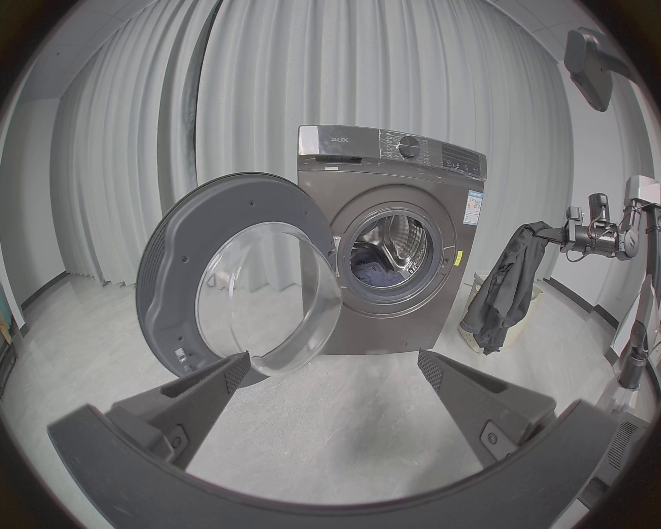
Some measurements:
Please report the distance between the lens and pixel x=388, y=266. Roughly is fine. Roughly 88cm.
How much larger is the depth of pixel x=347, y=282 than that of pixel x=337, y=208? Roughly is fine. It's 10cm farther away.
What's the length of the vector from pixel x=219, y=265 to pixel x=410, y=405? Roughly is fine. It comes to 74cm.
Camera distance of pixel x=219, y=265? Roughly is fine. 23cm from the camera.
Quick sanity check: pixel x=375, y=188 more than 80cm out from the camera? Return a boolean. False
